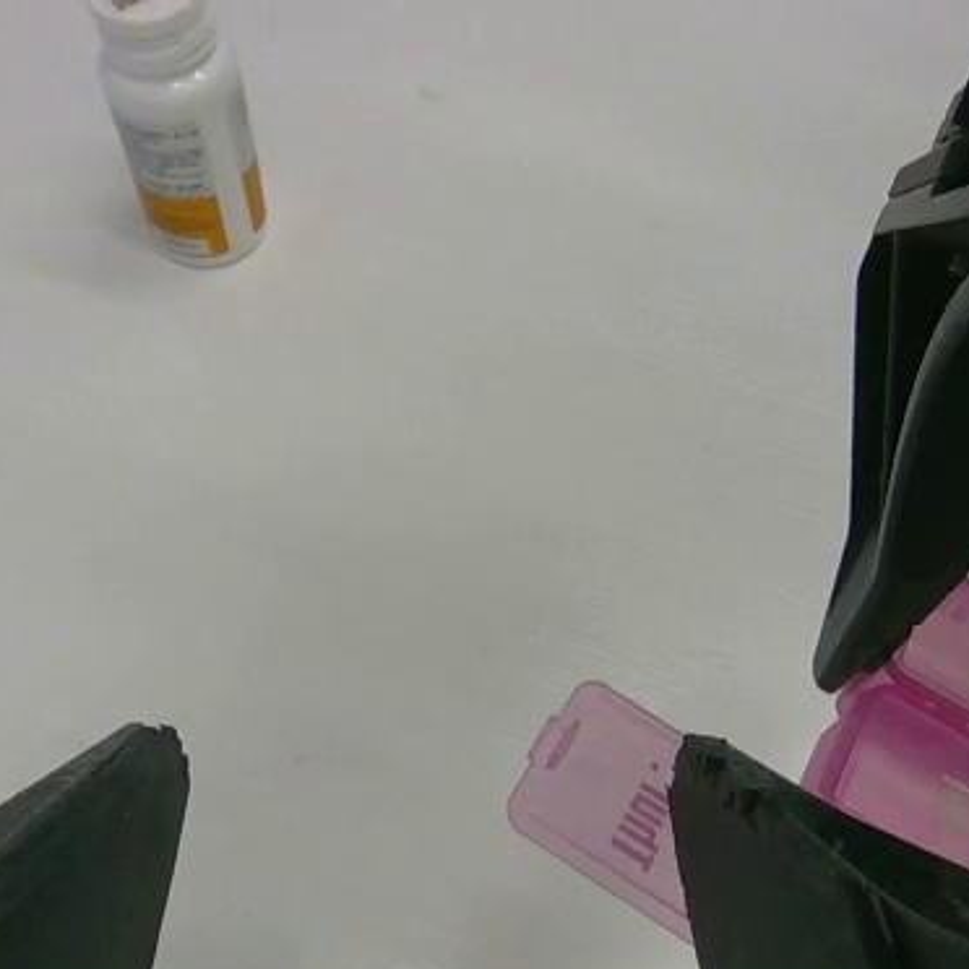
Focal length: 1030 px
the white bottle near 170,76 L/R of the jaws	left
fingertip-to-orange label near 194,222 lateral offset	left by 9 cm
approach-axis distance from the gripper tips to the white bottle near 170,76	29 cm
the orange label near 194,222 forward offset from the jaw tips along the gripper's pointing direction	30 cm
